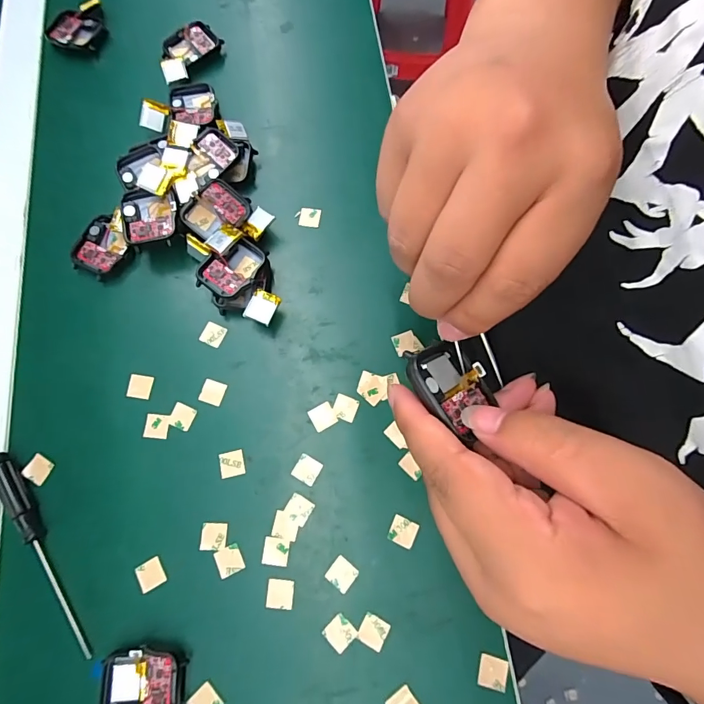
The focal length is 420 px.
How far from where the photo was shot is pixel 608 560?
0.439ft

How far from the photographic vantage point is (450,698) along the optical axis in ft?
0.812

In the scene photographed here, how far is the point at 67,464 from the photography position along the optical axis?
0.894 feet

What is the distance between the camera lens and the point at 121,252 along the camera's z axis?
0.295 m

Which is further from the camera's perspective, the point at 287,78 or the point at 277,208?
the point at 287,78

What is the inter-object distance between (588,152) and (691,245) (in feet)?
0.310

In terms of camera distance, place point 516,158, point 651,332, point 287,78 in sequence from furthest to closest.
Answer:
point 287,78, point 651,332, point 516,158

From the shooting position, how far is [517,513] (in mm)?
144

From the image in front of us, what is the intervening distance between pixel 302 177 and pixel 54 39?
0.255 m

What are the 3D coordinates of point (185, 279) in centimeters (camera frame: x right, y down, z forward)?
(-12.4, -5.4, 30.4)

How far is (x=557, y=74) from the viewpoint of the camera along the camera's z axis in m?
0.138

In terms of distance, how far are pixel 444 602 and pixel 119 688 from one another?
18.9 centimetres

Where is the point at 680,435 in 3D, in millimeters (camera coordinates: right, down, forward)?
(152, 38, 205)

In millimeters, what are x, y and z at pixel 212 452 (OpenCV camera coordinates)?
(-92, 65, 275)

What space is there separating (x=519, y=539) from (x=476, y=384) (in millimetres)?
75

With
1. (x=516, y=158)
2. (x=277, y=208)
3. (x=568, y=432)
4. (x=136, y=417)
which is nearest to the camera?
(x=516, y=158)

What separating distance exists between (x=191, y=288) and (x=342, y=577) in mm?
218

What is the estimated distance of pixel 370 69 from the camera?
0.349 meters

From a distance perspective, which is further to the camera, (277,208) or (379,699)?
(277,208)

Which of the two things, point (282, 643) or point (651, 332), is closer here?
point (651, 332)

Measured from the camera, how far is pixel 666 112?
7.34 inches

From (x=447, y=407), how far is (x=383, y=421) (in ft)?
0.332

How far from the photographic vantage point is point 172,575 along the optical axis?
0.259 metres
